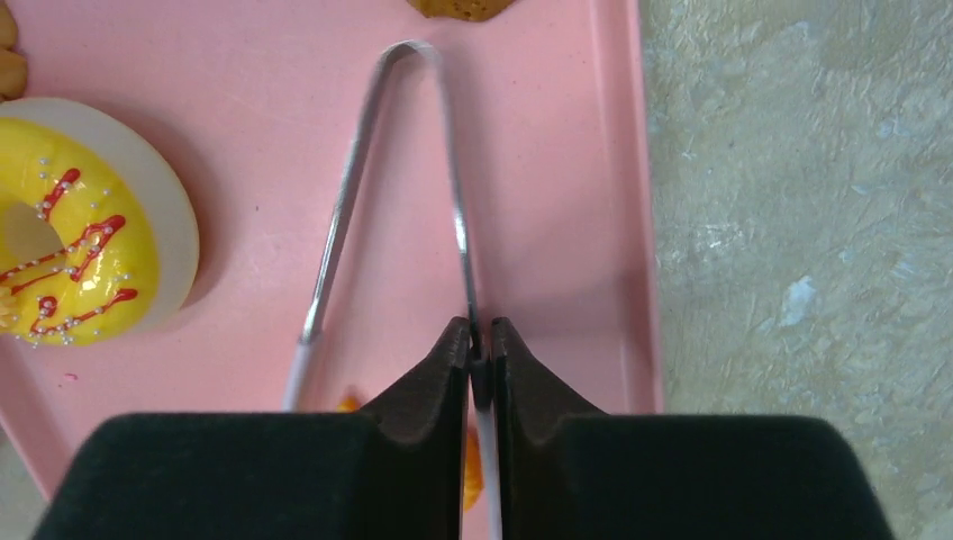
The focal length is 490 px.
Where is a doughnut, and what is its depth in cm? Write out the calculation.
Position in the image: (97, 216)
Endpoints: (99, 111), (99, 340)
Apparent size = 340 - 111 = 229 px
Real size ~ 6.1 cm
Distance from the camera = focal length * real size / apparent size = 490 * 6.1 / 229 = 13.1 cm
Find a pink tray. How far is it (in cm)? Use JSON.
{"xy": [229, 78], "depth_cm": 13.4}
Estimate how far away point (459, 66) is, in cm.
12.9
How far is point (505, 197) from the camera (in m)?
0.14
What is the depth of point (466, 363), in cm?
11.3
